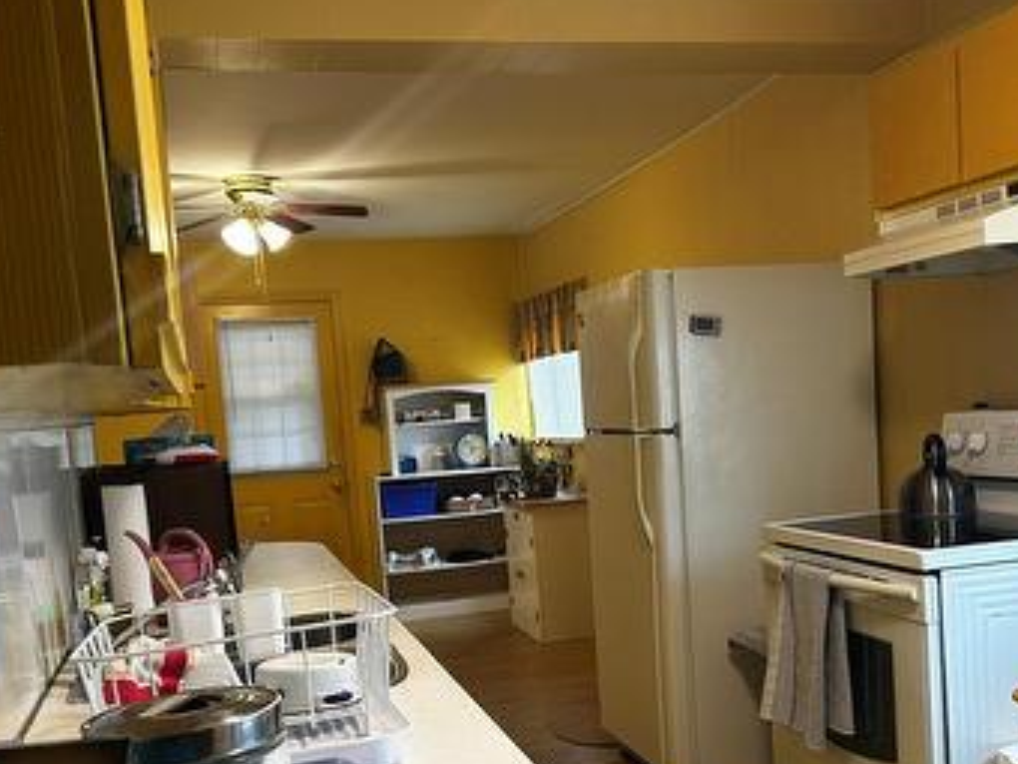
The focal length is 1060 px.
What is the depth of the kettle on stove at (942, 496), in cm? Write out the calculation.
Edges: (934, 432), (934, 547)
Physical span ~ 28.1 cm
Span in pixels = 547 - 432 = 115 px
Depth = focal length * physical span / span in pixels = 1060 * 28.1 / 115 = 259.0 cm
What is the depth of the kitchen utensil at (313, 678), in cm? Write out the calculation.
Edges: (255, 684), (358, 669)
Physical span ~ 12.4 cm
Span in pixels = sqrt((358 - 255)**2 + (684 - 669)**2) = 104 px
Depth = focal length * physical span / span in pixels = 1060 * 12.4 / 104 = 126.4 cm
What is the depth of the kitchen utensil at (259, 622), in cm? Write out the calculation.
Edges: (258, 589), (258, 663)
Physical span ~ 11.5 cm
Span in pixels = 663 - 589 = 74 px
Depth = focal length * physical span / span in pixels = 1060 * 11.5 / 74 = 164.7 cm
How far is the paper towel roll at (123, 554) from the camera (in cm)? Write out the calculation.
Edges: (122, 484), (135, 610)
Physical span ~ 25.6 cm
Span in pixels = sqrt((135 - 122)**2 + (610 - 484)**2) = 127 px
Depth = focal length * physical span / span in pixels = 1060 * 25.6 / 127 = 213.7 cm
